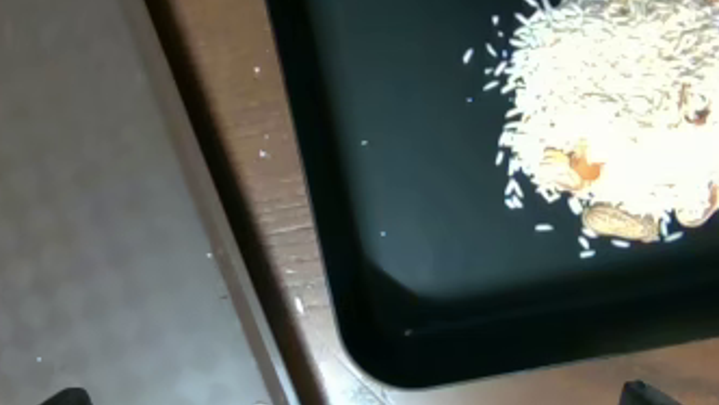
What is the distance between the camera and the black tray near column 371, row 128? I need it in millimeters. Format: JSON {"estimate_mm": 276}
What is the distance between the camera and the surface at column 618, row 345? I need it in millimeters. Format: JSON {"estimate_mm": 250}
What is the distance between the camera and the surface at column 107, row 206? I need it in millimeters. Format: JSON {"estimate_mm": 288}
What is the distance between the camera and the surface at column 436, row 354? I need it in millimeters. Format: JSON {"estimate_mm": 273}
